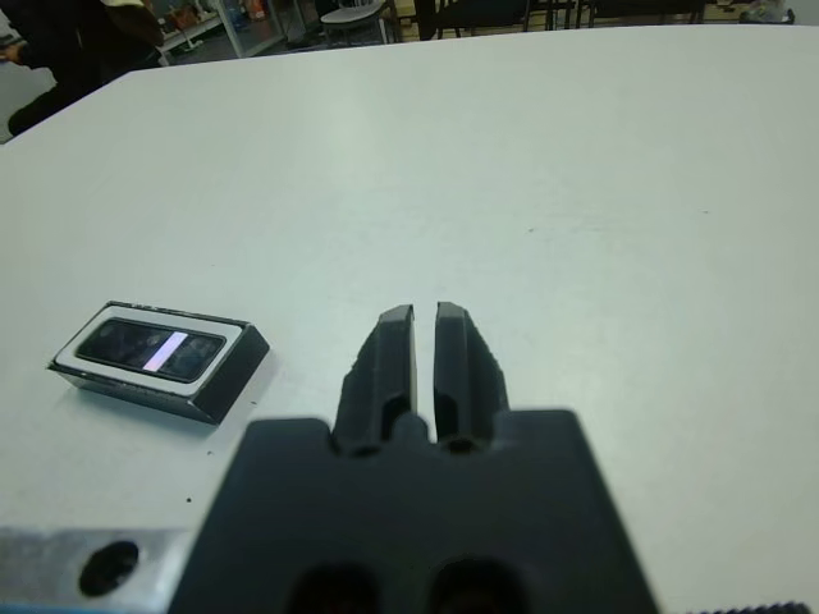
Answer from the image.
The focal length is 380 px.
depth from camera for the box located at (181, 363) The depth is 7.2in.
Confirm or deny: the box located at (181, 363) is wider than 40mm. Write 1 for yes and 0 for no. 1
